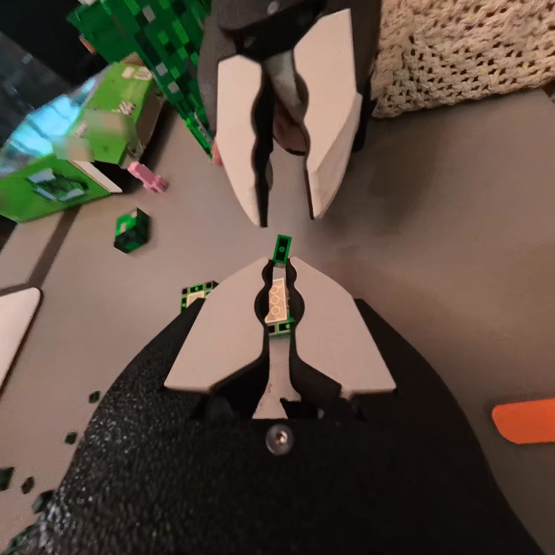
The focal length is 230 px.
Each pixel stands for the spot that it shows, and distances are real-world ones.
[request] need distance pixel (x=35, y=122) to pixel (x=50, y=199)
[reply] approx. 18.0 cm
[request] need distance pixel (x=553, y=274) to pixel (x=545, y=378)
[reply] approx. 5.8 cm
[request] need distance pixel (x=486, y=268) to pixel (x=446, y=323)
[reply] approx. 4.2 cm
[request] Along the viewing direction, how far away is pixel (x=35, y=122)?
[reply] approx. 42.5 cm
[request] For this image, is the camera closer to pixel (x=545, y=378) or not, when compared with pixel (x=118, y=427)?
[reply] no
